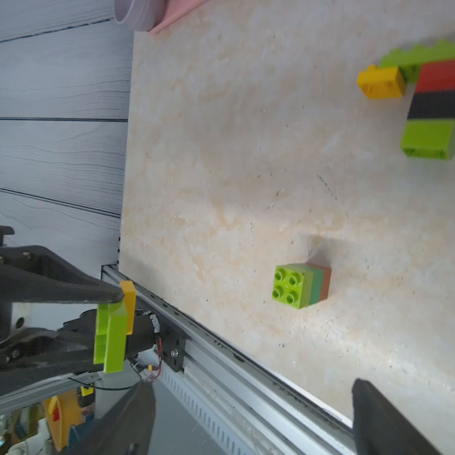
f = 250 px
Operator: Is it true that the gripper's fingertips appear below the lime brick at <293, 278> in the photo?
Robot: Yes
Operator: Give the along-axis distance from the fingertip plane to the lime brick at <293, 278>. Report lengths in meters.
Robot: 0.133 m
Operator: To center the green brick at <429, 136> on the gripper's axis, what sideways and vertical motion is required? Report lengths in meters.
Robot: Right by 0.127 m, up by 0.069 m
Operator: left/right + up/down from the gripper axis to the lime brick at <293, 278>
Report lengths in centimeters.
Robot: Right by 3.4 cm, down by 4.6 cm
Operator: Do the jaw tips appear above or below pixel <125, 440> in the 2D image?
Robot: Above
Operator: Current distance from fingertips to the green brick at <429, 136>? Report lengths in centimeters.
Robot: 19.9 cm
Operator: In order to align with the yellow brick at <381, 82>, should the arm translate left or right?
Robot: Right
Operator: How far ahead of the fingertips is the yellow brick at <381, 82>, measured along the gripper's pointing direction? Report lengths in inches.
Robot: 7.2 in
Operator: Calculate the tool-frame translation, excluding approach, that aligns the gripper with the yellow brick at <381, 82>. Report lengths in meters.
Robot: Right by 0.104 m, up by 0.104 m
